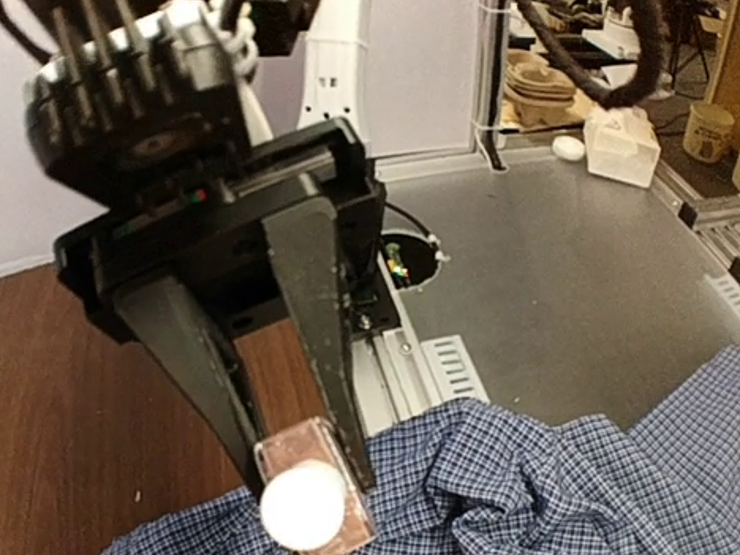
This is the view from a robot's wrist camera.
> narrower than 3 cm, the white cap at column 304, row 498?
Yes
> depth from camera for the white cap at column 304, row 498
98 mm
